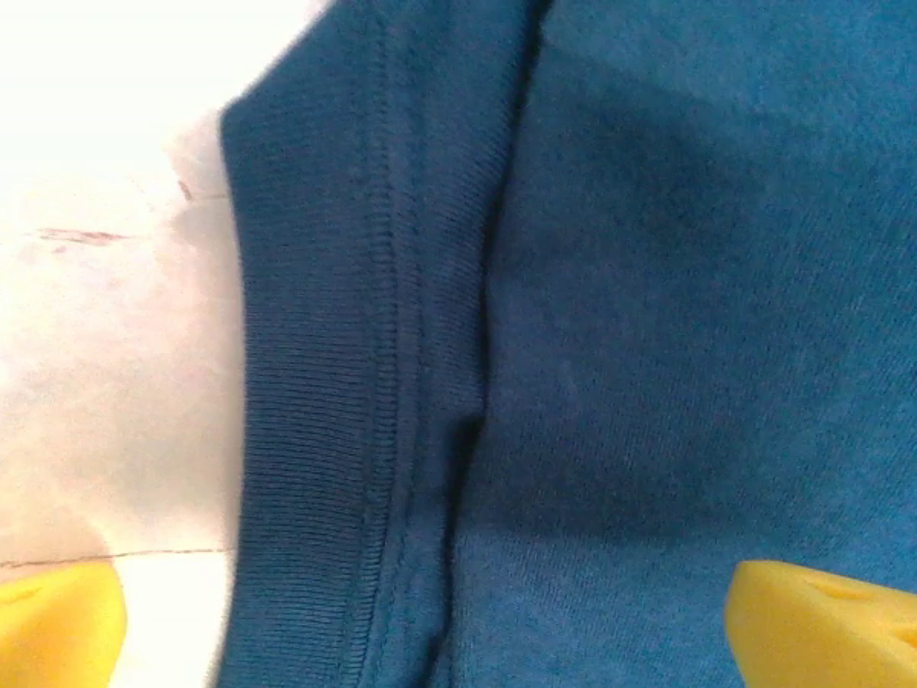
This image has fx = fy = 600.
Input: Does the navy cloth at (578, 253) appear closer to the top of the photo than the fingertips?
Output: yes
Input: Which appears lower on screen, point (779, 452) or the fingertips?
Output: the fingertips
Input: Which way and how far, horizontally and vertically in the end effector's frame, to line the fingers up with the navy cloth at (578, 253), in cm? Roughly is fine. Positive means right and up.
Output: [2, 5]
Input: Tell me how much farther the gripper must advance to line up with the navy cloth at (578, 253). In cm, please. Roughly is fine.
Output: 2
